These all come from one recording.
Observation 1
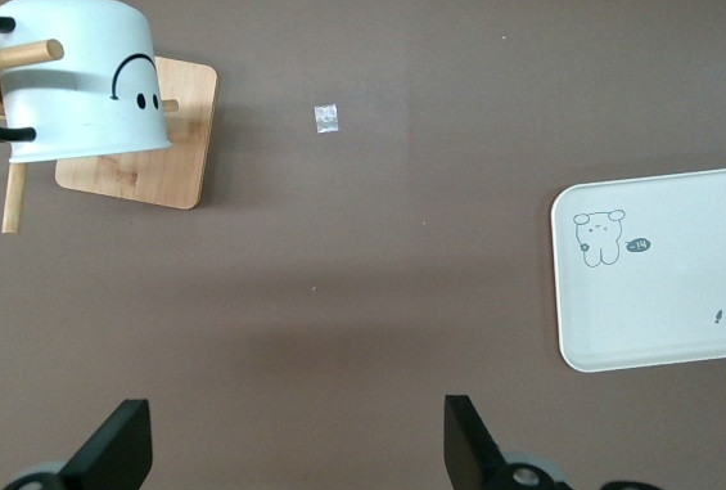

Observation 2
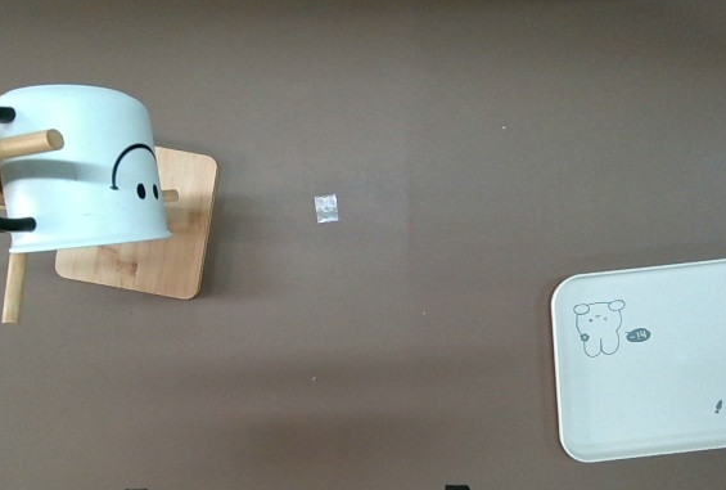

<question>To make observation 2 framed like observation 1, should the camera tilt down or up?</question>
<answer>down</answer>
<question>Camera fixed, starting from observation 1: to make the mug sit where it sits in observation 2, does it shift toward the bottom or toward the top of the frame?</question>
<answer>toward the bottom</answer>
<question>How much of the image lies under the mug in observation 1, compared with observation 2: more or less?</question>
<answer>more</answer>
